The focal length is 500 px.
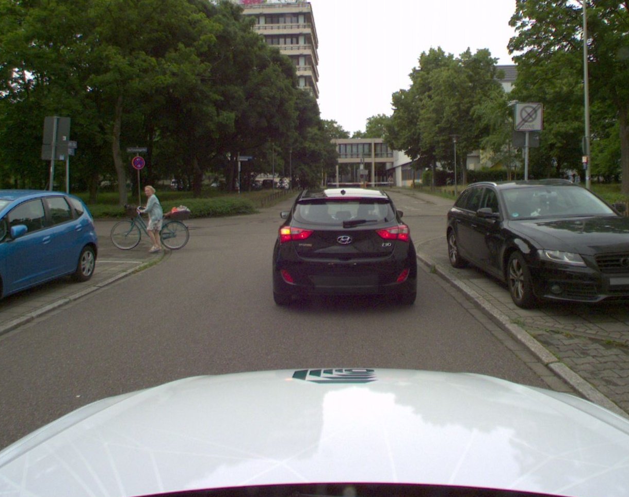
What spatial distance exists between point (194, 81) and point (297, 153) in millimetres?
34621

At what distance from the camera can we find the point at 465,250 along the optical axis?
7715 millimetres

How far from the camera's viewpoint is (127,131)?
2924 centimetres

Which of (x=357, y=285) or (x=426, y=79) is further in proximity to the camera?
(x=426, y=79)

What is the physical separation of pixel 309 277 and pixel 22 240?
4042 mm

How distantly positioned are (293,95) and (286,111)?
2019 mm

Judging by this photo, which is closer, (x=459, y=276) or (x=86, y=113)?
(x=459, y=276)

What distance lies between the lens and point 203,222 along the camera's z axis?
21.2 m

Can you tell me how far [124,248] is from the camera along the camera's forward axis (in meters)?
12.6

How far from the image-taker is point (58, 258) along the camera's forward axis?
7.68m

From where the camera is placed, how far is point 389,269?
19.0 feet

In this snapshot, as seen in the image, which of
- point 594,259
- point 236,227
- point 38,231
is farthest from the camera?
point 236,227

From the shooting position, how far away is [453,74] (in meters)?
40.2

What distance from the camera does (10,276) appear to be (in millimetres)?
6611

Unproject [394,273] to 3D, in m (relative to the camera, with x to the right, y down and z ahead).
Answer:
(0.92, 0.26, 5.88)

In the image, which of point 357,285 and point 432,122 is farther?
point 432,122

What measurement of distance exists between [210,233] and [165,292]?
861 centimetres

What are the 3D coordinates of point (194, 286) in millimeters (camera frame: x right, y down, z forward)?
(-1829, 537, 7840)

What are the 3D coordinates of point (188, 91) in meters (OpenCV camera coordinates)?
(-6.85, -8.38, 26.22)

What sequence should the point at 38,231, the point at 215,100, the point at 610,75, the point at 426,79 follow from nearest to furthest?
the point at 38,231, the point at 610,75, the point at 215,100, the point at 426,79

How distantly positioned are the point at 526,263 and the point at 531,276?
7.4 inches

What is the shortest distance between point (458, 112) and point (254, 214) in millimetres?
23703

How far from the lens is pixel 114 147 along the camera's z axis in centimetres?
2457
